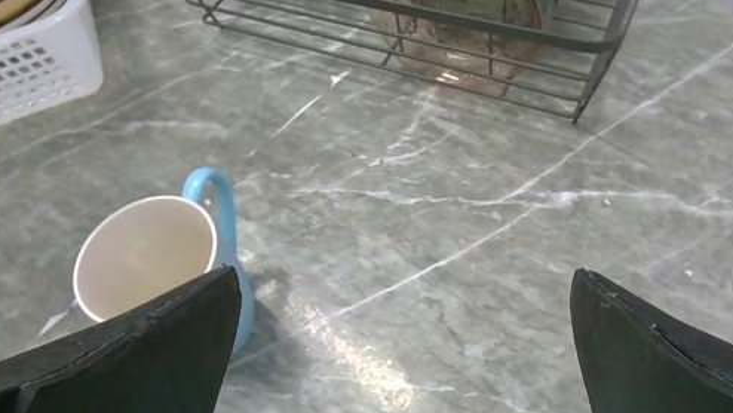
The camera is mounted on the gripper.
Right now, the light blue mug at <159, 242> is 268 millimetres from the gripper tips.
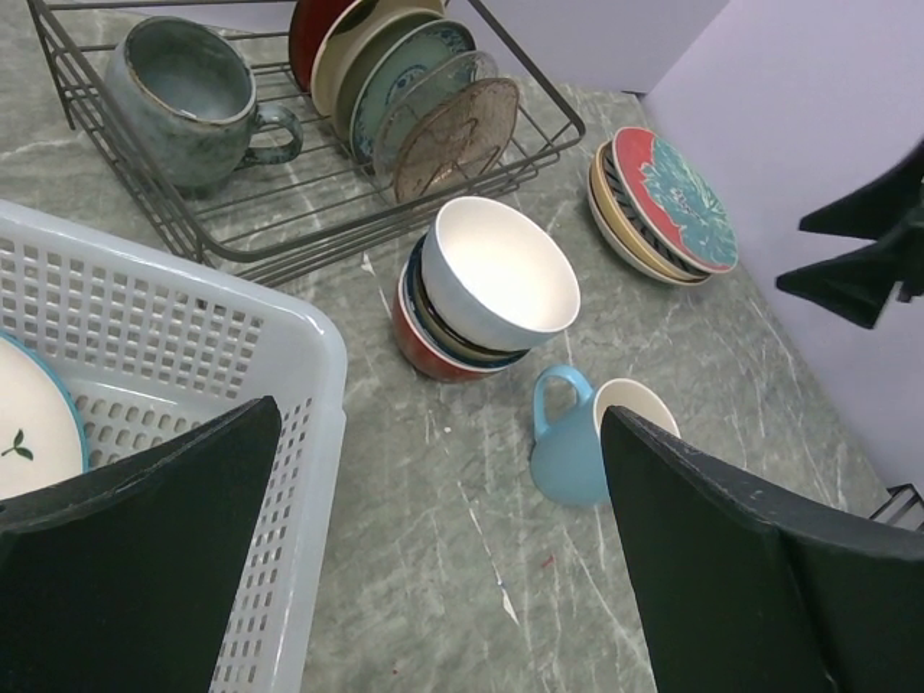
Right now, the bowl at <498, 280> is 280 millimetres from the gripper tips.
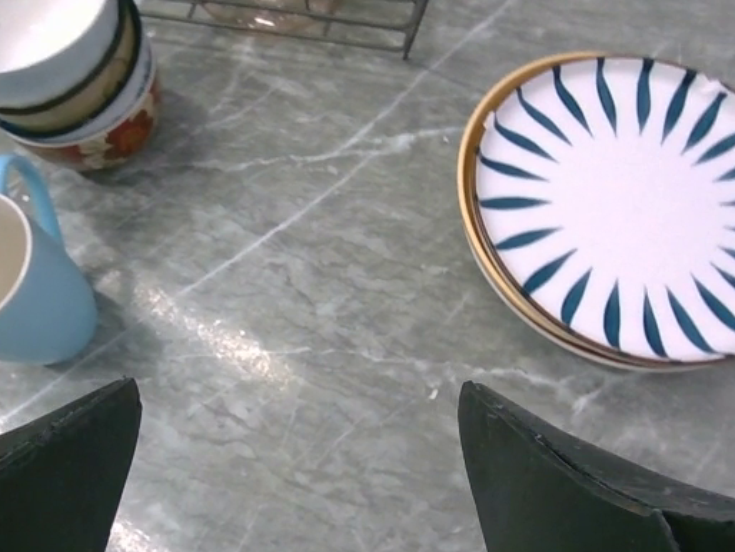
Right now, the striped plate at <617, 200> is 276 millimetres from the gripper tips.
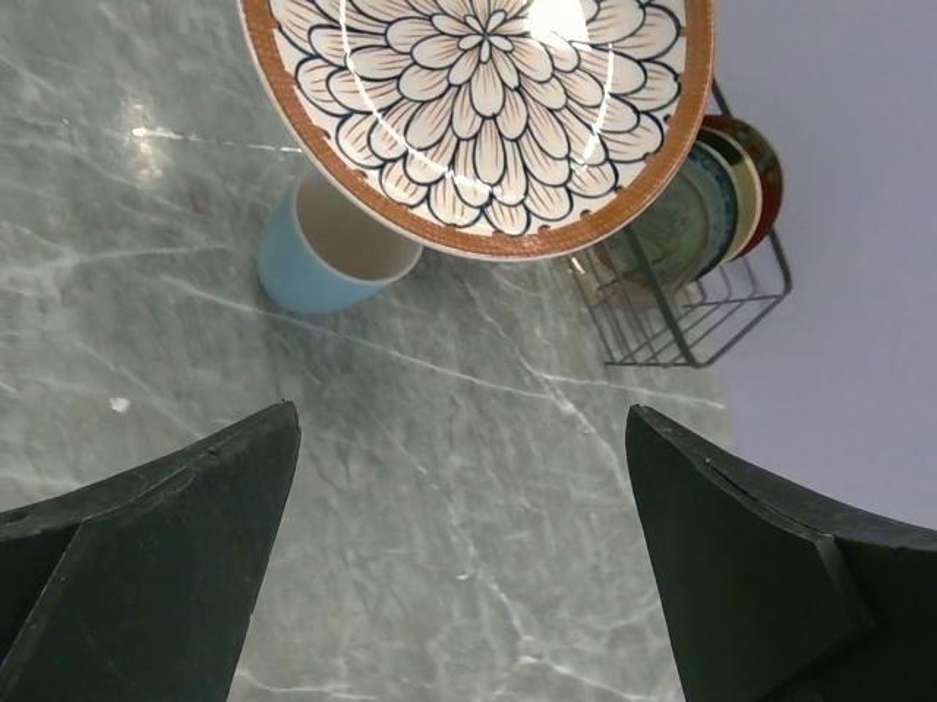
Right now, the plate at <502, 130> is 164 millimetres from the gripper tips.
